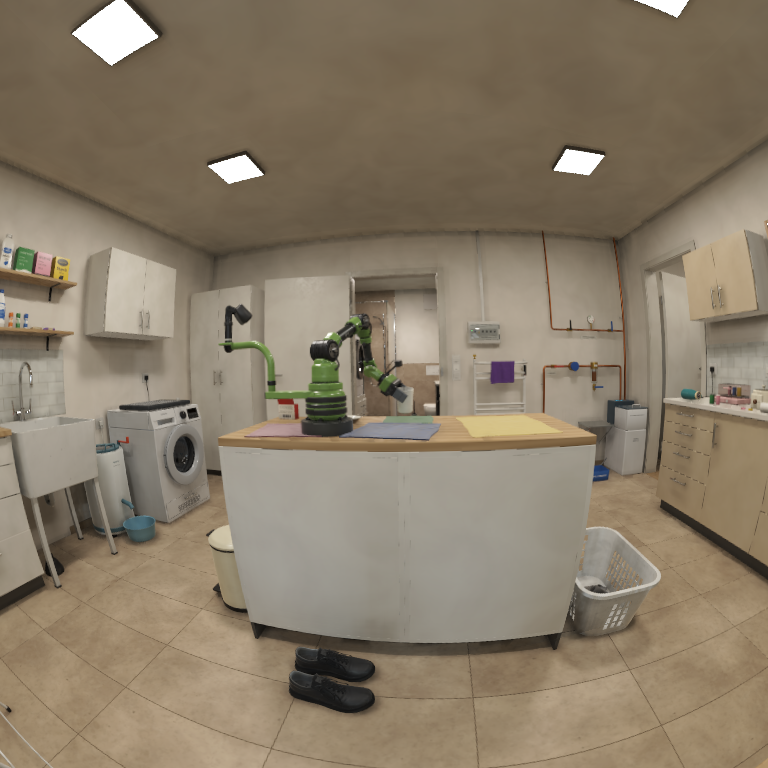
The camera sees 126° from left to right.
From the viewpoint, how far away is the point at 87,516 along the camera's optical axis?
182.0cm

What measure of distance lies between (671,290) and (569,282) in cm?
115.4

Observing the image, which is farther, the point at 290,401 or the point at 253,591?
the point at 290,401

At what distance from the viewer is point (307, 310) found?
338.6cm

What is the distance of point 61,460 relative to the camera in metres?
1.260

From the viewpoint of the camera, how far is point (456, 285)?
336.1 centimetres

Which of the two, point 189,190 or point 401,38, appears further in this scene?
point 189,190

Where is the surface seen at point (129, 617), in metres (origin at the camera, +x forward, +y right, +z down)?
(1.054, -1.174, 1.077)

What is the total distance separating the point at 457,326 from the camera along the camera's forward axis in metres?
3.381

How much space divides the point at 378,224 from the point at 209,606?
10.851ft

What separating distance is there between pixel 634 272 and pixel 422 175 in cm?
244.2

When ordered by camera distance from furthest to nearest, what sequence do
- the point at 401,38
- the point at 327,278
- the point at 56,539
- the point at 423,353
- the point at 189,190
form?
the point at 423,353
the point at 327,278
the point at 189,190
the point at 56,539
the point at 401,38

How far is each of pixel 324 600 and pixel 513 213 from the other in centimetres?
322.6

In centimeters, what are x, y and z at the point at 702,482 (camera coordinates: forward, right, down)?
(148.1, 198.8, 61.5)

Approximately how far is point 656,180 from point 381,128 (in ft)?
6.809

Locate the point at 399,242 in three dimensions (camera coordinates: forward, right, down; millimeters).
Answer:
(3406, 160, -1458)

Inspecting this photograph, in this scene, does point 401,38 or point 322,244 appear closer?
point 401,38

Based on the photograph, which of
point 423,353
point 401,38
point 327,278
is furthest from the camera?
point 423,353

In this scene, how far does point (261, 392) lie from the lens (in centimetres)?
342.5

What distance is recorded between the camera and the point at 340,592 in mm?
1055

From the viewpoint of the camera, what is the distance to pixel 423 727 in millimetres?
705

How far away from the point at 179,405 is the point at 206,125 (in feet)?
6.726

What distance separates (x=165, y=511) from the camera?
209.6 centimetres
